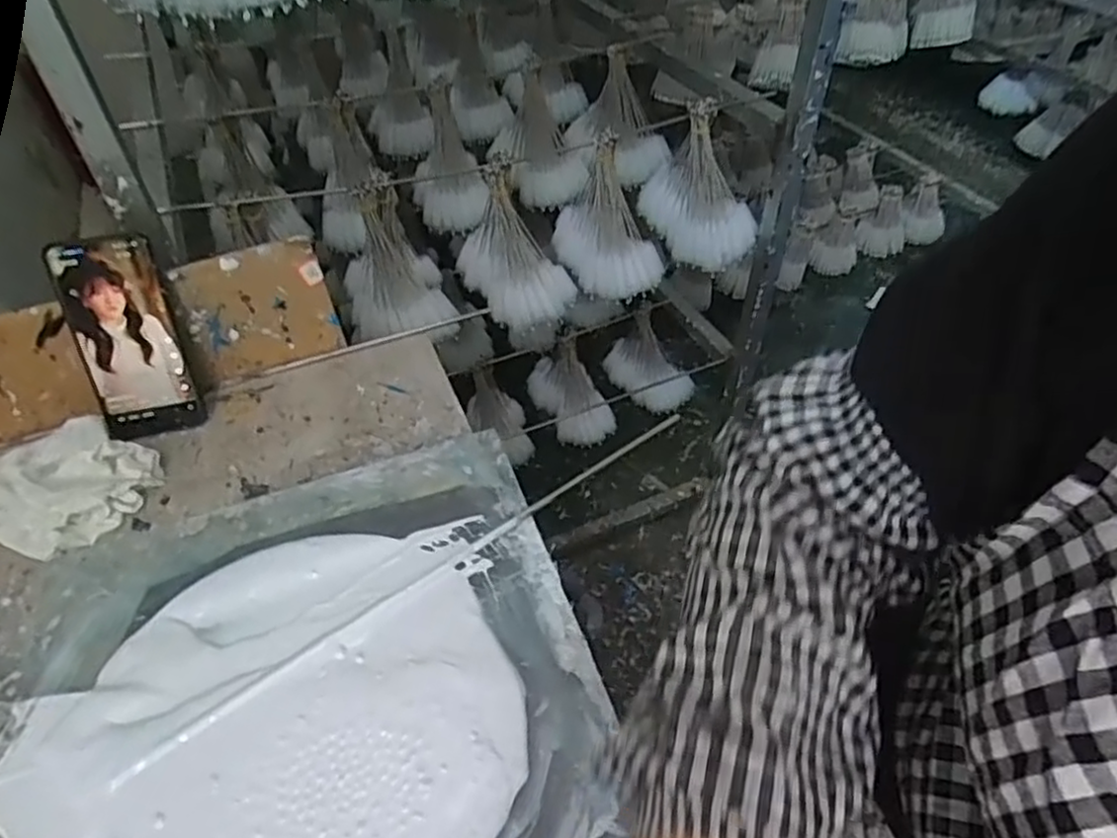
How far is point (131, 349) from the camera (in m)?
0.559
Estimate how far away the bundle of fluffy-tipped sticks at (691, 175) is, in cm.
99.0
